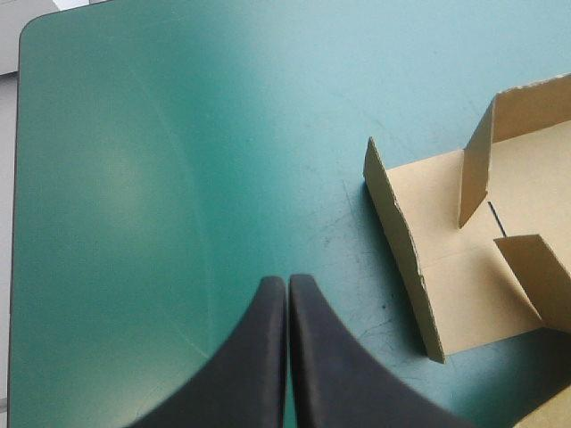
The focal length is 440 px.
Checking: how far is the surface at (235, 179) from the surface at (201, 299)? Give it in cm.
12.4 cm
Distance, the surface at (40, 217) to the surface at (131, 81)? Give it in cm.
17.9 cm
What's the depth to the surface at (201, 299)? Give it in cm.
41.8 cm
Depth reading at the surface at (235, 179)? Give it in cm.
45.7 cm
what depth is the surface at (155, 326) at
Give it in cm.
41.3 cm
distance from camera to the surface at (90, 57)? Give it in cm.
53.1 cm
What's the camera's distance to the surface at (131, 81)? Give it in cm.
51.3 cm
Give me the range from the camera to the surface at (40, 217). Give it in cm.
46.4 cm
